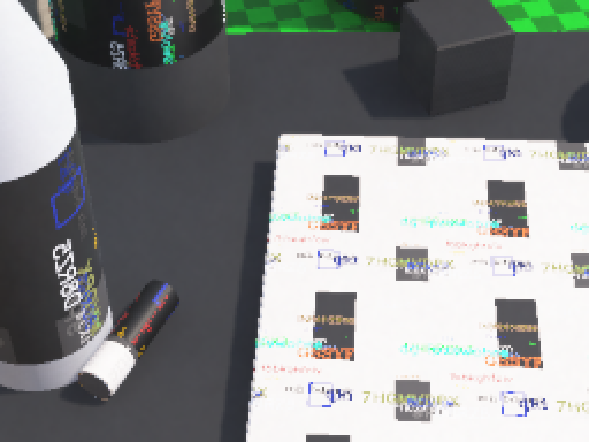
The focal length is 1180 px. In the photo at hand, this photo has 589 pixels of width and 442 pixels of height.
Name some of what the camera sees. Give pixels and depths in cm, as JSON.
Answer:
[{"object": "battery", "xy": [127, 339], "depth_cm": 42.3}, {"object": "block", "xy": [454, 51], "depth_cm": 51.5}]

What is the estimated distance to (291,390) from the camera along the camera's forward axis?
40.4cm

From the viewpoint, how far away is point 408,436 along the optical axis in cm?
38.9

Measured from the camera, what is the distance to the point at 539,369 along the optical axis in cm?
41.0

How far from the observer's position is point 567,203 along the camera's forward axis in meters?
0.472

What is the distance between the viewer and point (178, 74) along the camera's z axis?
0.506m

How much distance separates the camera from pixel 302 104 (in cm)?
54.4

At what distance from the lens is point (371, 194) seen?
1.563 feet
